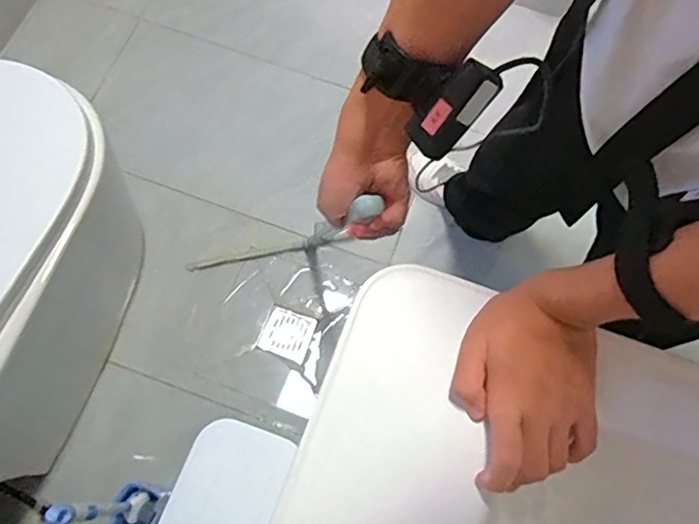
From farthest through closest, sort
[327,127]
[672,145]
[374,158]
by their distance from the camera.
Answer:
[327,127]
[374,158]
[672,145]

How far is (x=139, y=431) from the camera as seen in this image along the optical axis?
117.0cm

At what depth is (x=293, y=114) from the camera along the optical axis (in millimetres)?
1474

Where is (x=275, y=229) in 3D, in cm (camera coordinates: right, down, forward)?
(-17.2, -7.4, 134.3)

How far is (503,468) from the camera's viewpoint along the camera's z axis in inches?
14.81

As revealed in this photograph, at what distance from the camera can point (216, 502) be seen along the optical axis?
71.0 centimetres

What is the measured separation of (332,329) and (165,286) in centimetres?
37.9

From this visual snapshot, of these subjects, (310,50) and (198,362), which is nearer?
(198,362)

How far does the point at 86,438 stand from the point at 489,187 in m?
0.921

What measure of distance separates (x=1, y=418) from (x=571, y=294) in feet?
3.688

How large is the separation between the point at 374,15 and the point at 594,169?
4.139 feet

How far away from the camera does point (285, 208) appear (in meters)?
1.374

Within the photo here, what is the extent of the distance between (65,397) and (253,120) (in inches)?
30.24

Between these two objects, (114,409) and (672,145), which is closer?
(672,145)

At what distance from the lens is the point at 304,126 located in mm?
1466

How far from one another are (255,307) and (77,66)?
2.485 feet

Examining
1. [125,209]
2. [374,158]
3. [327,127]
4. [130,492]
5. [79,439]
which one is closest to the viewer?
[374,158]

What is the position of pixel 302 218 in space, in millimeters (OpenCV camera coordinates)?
(-109, -101, 1356)

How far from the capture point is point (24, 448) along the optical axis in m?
1.107

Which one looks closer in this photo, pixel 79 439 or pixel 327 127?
pixel 79 439

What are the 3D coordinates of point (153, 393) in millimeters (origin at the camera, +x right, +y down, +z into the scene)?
(-405, 271, 1200)

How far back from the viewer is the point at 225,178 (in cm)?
139.9

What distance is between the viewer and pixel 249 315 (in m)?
1.272
